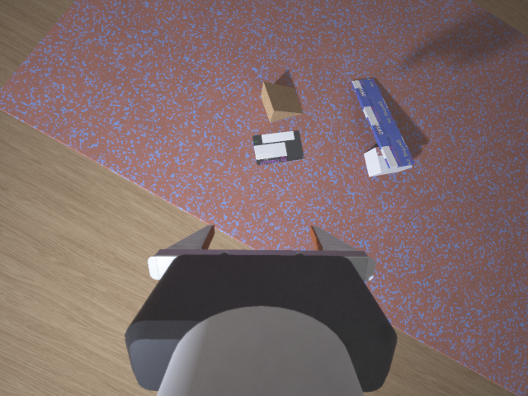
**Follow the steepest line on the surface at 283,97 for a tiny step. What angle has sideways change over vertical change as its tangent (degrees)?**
56

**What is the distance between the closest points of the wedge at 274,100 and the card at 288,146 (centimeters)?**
2

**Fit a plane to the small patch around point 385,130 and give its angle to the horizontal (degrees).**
14

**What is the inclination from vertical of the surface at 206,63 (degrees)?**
90

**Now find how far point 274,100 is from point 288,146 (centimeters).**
8

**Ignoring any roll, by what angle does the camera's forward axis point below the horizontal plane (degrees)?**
81

